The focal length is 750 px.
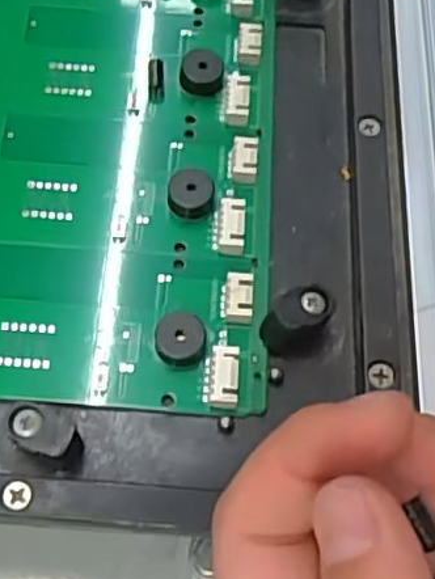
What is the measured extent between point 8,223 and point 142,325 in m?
0.052

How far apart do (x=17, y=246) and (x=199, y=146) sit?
0.213 ft

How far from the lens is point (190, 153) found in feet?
0.767

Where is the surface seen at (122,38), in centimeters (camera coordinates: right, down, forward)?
(-3.2, -8.5, 25.1)

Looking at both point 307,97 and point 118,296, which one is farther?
point 307,97

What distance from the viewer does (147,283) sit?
212mm

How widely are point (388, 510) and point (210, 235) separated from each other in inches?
4.80

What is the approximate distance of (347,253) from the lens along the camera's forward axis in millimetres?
223

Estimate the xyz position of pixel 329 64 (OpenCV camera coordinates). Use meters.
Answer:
(0.038, -0.077, 0.257)

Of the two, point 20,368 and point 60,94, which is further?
point 60,94

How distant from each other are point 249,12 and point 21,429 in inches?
6.30

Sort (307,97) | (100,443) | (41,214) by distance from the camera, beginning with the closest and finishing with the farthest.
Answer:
(100,443) → (41,214) → (307,97)

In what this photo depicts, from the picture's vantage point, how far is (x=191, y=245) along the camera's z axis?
8.66 inches

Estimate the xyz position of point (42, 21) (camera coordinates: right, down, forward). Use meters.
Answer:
(-0.059, -0.091, 0.252)

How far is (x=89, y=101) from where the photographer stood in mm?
239

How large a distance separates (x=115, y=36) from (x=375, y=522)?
19.3cm

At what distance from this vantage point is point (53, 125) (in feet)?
0.772

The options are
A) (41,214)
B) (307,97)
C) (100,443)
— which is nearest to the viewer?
(100,443)

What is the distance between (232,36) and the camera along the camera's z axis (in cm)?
25.4

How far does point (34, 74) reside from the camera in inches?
9.58

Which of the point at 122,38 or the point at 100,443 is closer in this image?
the point at 100,443

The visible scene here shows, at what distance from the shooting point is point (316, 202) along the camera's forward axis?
0.230 metres

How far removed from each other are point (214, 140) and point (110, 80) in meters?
0.040
